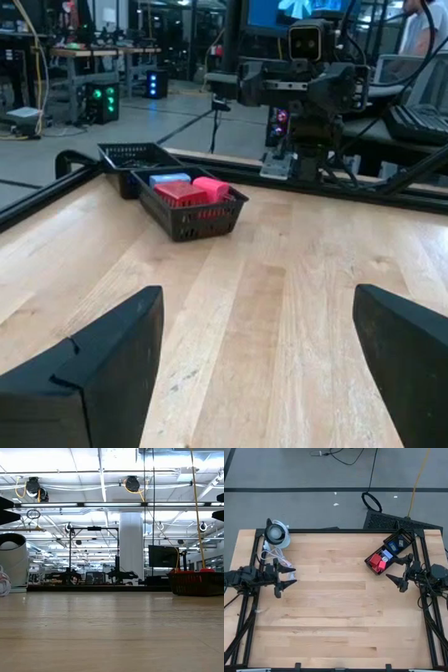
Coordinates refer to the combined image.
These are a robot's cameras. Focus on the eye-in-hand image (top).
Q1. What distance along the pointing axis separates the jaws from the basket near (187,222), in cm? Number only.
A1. 37.6

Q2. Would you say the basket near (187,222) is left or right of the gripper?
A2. left

